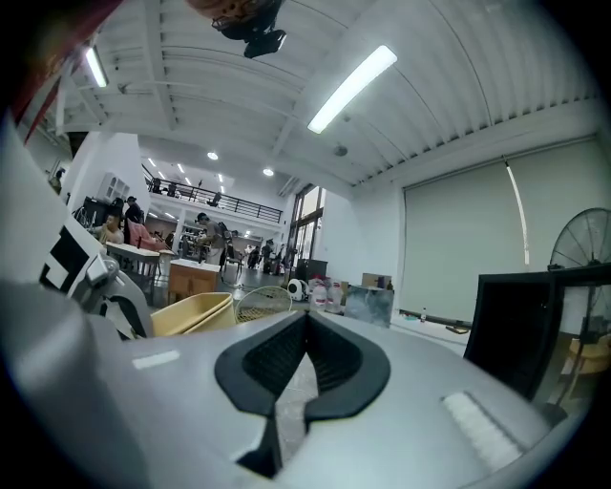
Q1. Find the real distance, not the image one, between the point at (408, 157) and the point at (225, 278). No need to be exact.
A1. around 4.7 meters

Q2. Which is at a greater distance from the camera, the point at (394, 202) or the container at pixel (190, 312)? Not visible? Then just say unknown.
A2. the point at (394, 202)

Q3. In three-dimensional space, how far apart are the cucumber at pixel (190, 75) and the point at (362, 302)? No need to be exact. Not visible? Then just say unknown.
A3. unknown

